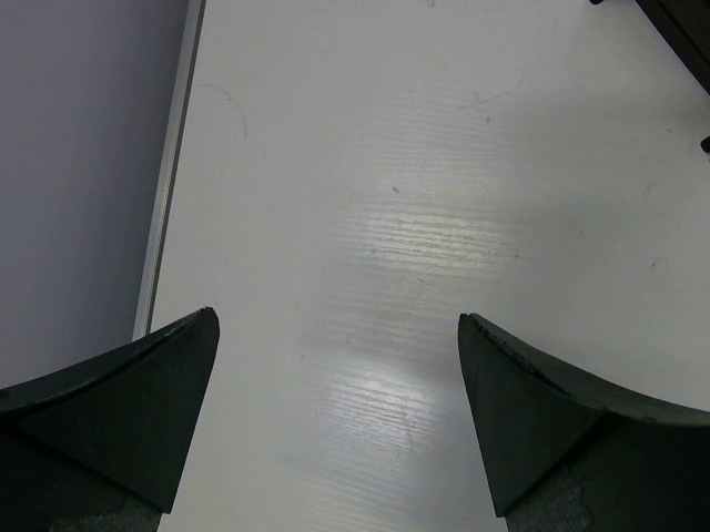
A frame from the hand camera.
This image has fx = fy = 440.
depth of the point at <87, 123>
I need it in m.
The depth is 0.283 metres.
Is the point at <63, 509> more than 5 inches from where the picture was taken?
No
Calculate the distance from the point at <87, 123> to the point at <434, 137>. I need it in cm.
Best guess: 22.6 centimetres.
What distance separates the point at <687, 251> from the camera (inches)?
Around 8.5 inches.
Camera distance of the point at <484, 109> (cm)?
Roughly 24.6 centimetres from the viewpoint.
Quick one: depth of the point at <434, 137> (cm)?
The point at <434, 137> sits about 25.3 centimetres away.
